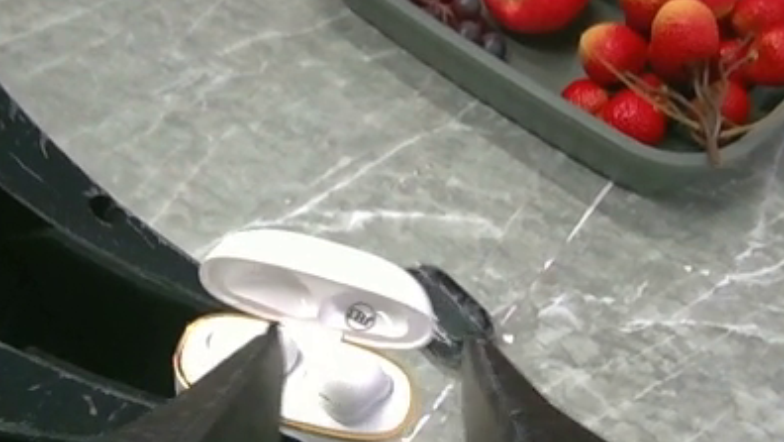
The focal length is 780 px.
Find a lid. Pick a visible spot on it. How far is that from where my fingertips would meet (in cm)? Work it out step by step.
Where the fingertips would meet: at (368, 356), depth ≈ 14.9 cm
Lid: at (288, 278), depth ≈ 17.4 cm
Ahead = object depth − fingertip depth = 17.4 − 14.9 = 2.5 cm
Right of the fingertips ≈ -1.9 cm
Down from the fingertips ≈ -1.4 cm
Straight-line distance = √(ahead² + right² + down²) = √(2.5² + (-1.9)² + (-1.4)²) = 3.4 cm
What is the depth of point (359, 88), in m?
0.541
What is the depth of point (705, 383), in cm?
44.2
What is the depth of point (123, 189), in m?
0.507
